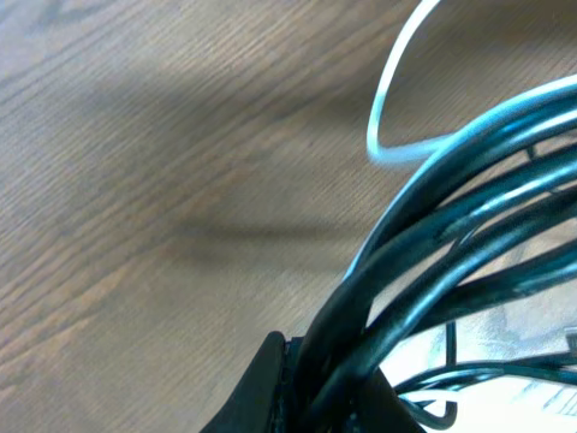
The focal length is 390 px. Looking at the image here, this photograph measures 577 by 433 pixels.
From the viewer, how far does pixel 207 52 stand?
0.35 m

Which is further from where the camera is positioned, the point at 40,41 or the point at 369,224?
the point at 40,41

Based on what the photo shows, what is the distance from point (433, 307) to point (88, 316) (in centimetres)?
30.2

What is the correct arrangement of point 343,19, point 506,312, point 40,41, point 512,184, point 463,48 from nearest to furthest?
point 512,184
point 506,312
point 463,48
point 343,19
point 40,41

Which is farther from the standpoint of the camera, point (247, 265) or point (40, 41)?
point (40, 41)

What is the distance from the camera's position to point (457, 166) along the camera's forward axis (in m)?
0.08

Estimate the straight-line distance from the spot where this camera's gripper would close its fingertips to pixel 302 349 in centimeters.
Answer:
1.6

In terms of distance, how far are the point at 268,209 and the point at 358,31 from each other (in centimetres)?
17.4

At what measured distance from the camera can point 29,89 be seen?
0.36 m

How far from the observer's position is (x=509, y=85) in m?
0.31

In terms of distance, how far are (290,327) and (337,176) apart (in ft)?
0.40

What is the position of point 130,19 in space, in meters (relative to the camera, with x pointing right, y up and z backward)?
(-0.144, 0.180, -0.366)

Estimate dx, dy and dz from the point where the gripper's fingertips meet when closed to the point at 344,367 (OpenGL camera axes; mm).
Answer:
(5, 5, 22)

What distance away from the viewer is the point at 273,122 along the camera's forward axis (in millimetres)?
325

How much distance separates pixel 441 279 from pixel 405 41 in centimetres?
30.8

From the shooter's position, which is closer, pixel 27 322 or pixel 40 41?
pixel 27 322

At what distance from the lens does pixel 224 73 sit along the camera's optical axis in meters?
0.34

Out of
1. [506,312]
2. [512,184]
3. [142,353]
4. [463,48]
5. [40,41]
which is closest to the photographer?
[512,184]

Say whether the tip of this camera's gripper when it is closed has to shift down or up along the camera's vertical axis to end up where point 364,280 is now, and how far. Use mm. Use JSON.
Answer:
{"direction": "up", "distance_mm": 21}

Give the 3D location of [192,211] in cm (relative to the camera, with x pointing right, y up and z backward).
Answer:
(-7.5, 0.4, -31.7)

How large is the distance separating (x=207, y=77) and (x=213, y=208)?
11.7 centimetres

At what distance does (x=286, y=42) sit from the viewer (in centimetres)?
34.0

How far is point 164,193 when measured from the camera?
1.063 feet

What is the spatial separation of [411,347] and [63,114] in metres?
0.35

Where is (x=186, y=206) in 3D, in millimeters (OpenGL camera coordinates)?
(-81, 8, -319)

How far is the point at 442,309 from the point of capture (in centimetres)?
7.7

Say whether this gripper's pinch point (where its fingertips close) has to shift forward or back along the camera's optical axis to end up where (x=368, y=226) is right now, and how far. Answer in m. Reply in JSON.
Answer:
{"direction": "forward", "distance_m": 0.201}
